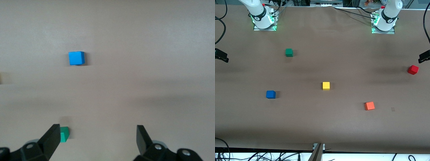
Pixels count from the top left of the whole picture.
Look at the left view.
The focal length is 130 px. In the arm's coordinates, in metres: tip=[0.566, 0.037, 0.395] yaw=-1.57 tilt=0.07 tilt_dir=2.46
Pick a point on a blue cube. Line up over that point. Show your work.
Blue cube: pixel (76, 58)
Where the gripper would land: (108, 79)
Offset right in the image ≈ -0.120 m
Offset up in the image ≈ 0.090 m
Image right, in the arm's axes = (cos(yaw), sin(yaw)) = (cos(-1.57), sin(-1.57)) = (0.001, -1.000)
Image up, in the arm's axes = (-sin(yaw), cos(yaw)) = (1.000, 0.001)
Move = offset right × image right + offset up × image up = -0.120 × (0.001, -1.000) + 0.090 × (1.000, 0.001) = (0.090, 0.120) m
New position = tip + move = (0.566, 0.037) + (0.090, 0.120) = (0.656, 0.157) m
Distance to move = √(0.090² + 0.120²) = 0.150 m
Lined up before moving (within 0.02 m)? 0.150 ≥ 0.02, so no
